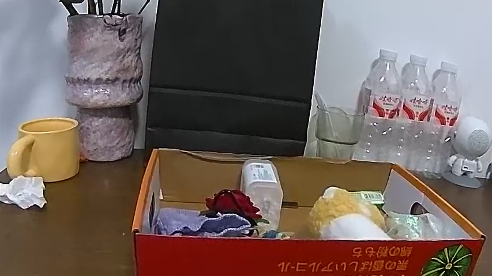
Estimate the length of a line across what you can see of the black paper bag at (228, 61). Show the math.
Real size ≈ 24.8 cm
Endpoints: (152, 53), (314, 70)
Size in the image = √((314 - 152)² + (70 - 53)²) = 163 px
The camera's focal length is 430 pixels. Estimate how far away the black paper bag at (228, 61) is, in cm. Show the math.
Depth = focal length × real size / size in the image = 430 × 24.8 / 163 = 65.4 cm
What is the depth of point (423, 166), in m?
0.78
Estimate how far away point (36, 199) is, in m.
0.49
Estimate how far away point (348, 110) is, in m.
0.78
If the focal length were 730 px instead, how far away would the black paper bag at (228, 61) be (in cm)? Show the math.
Depth = focal length × real size / size in the image = 730 × 24.8 / 163 = 111.1 cm
